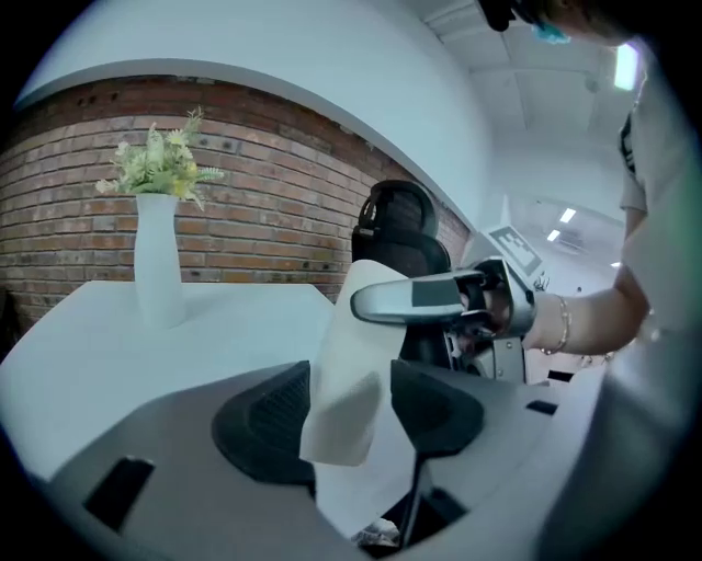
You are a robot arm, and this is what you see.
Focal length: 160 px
> Estimate the extra distance from the camera to the point at (460, 202) compared with the point at (360, 199). Roughly is fine.
415 millimeters
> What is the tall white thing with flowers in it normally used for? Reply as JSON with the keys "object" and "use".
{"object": "vase", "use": "holding and displaying flowers"}
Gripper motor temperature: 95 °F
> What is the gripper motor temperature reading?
95 °F
> Given the brick wall at (274, 185) and the point at (439, 205), return the one farther from the camera.
The point at (439, 205)
> Camera-to-point at (455, 213) range? Roughly is fine.
1370 millimeters
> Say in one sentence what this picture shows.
A wide-angle view from a gripper shows a white object between its dark jaws, with a table, a vase of flowers, a brick wall and a person at the right.
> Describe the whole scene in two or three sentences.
The view is from a fisheye camera on a gripper, with a smooth white object in front of its black jaws. Behind it are a white table with a vase of greenery and yellow flowers, a brick wall and a black chair. On the right, a person wearing a bracelet has a hand at a silver and grey device, in a room with bright ceiling lights.
